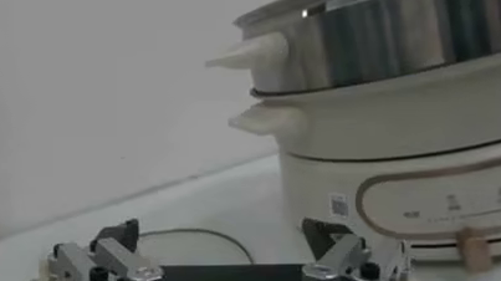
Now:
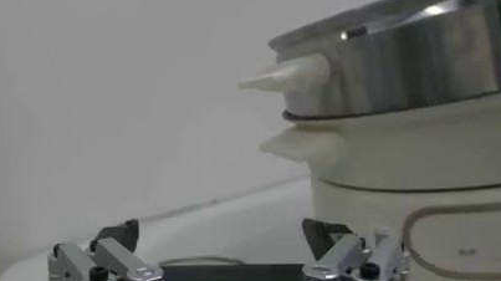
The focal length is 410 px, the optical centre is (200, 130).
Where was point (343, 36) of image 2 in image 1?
[304, 14]
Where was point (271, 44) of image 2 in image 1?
[237, 22]
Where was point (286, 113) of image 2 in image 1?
[253, 90]
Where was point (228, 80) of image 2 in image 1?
[204, 56]
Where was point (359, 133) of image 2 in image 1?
[319, 106]
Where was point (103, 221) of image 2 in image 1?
[82, 196]
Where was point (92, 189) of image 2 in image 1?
[71, 164]
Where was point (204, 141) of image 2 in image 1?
[181, 116]
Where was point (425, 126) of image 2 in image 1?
[378, 98]
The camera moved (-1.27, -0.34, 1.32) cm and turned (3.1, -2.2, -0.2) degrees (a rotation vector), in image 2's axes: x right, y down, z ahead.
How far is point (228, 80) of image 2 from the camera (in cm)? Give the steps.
Match in image 1: (204, 56)
Lens distortion: small
Corrected for the turn = (204, 56) rotated by (-3.1, 2.2, 0.2) degrees = (220, 79)
Parallax in x = 220 − 228 = -8 px, too small to triangulate
Estimated depth ≈ 67.6 cm
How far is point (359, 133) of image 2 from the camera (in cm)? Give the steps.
Match in image 1: (319, 106)
Lens distortion: small
Corrected for the turn = (319, 106) rotated by (-3.1, 2.2, 0.2) degrees = (336, 129)
Parallax in x = 336 − 359 = -23 px
Pixels from centre = 336 − 200 = 136 px
Depth = (focal length × move right − pixels from centre × move ahead) ÷ parallax = (410 × (-1.27) − 136 × 1.32) ÷ (-23) = (-520.7 − 179.52) ÷ (-23) = -700.22 ÷ (-23) = 30.4 cm
